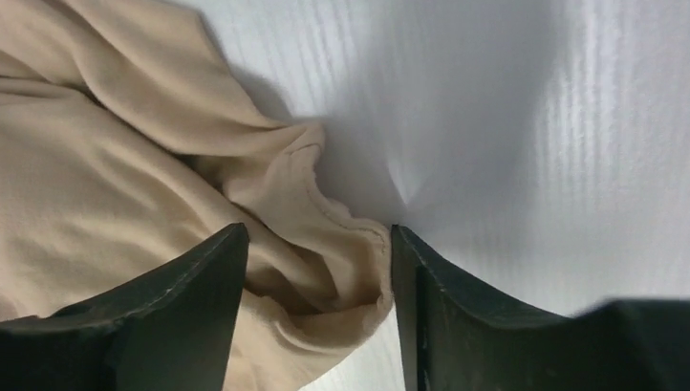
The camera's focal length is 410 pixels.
Judging by eye, the spot at [547, 168] is 12cm from the camera.
Of the spot at [660, 221] and the spot at [352, 327], the camera is farther from the spot at [352, 327].
A straight line from the spot at [45, 233] to the spot at [241, 275] would be 7cm long.
From the lens, the spot at [207, 74] is about 13cm away.
The distance of the spot at [352, 327] from the spot at [207, 74] is about 10cm.
The camera is separated from the spot at [75, 36] by 13cm.
The straight-line distance between the spot at [660, 221] and the spot at [75, 36] is 19cm.
The spot at [241, 275] sits 14cm from the camera.
